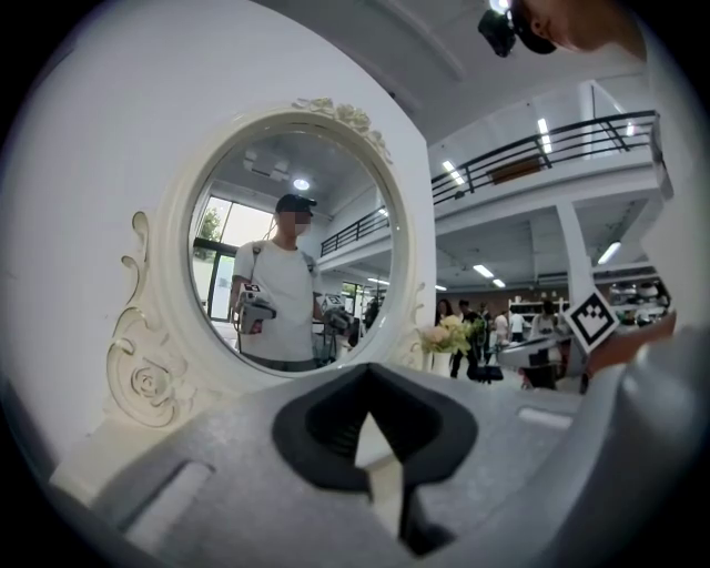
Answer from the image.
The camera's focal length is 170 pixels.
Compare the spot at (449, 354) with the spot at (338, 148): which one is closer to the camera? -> The spot at (338, 148) sits closer.
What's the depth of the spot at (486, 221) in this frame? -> Close to 2.10 m.
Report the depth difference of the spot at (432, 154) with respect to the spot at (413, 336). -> by 2.68 m
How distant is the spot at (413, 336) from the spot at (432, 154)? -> approx 4.37 m
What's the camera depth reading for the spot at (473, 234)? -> It's roughly 2.63 m from the lens.
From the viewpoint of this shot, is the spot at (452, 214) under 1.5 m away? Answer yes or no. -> No
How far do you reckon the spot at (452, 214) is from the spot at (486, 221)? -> Straight line: 0.61 m.
